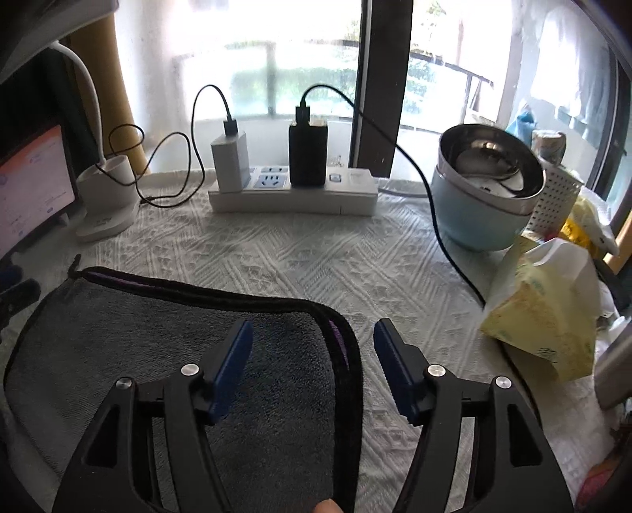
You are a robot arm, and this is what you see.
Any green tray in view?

No

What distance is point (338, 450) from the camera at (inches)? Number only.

3.8

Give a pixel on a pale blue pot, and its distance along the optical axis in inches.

(486, 186), 6.7 inches

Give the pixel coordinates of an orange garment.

Not in frame

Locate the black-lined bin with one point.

No black-lined bin visible

